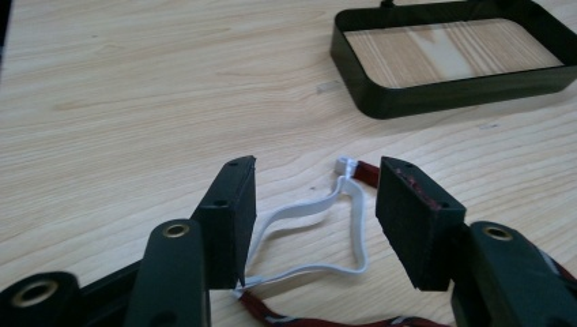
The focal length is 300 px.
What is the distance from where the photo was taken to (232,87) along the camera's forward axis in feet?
0.75

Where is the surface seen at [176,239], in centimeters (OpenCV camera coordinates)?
(-2.5, 1.7, 6.5)

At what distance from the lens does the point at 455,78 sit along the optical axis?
24.0 cm

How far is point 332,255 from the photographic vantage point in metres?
0.16

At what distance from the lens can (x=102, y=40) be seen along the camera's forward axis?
0.25m

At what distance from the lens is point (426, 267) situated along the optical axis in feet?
0.24

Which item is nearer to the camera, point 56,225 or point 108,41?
point 56,225

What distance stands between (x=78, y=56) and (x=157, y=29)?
0.07m

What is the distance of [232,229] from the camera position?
7.4 cm

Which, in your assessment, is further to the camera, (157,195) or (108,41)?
(108,41)

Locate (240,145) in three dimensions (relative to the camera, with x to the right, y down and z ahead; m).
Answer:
(-0.033, -0.013, 0.201)

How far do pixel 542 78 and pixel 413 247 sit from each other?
0.779ft

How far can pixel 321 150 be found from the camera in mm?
202

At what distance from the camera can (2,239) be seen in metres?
0.16

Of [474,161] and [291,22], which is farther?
[291,22]

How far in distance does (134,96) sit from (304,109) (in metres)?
0.13

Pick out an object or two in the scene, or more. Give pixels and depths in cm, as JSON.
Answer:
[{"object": "small white clasp", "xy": [343, 164], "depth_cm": 18.5}]

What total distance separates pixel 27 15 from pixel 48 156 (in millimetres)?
165
